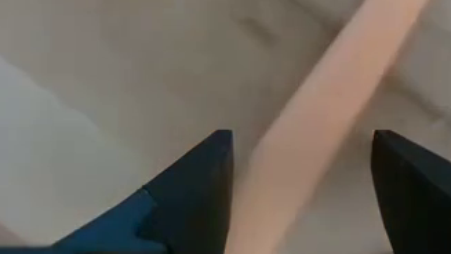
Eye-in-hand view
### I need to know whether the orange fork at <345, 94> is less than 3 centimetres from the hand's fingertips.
yes

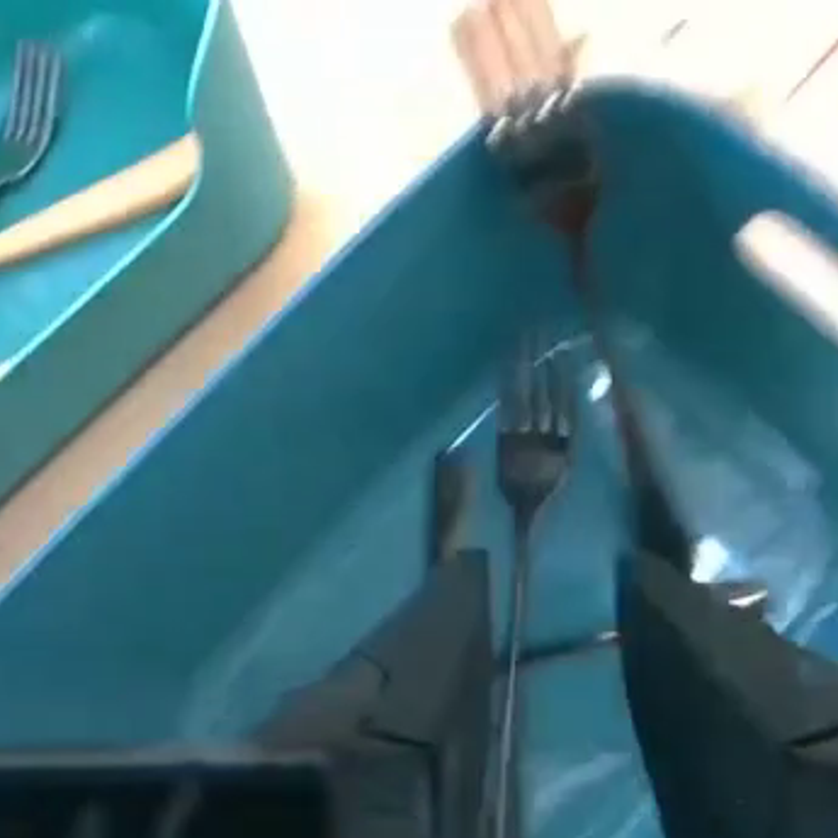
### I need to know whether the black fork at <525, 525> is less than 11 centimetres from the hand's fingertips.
no

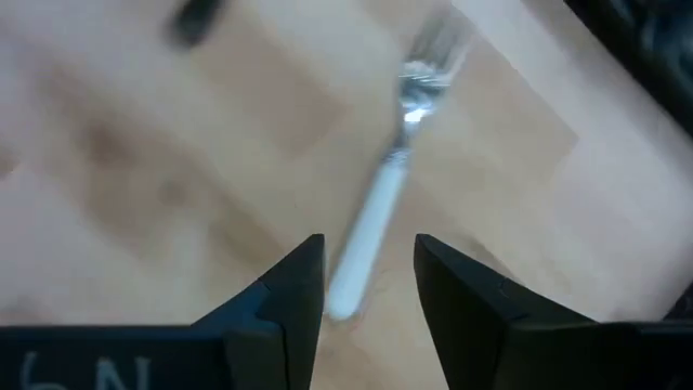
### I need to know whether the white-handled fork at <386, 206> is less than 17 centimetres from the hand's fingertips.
yes

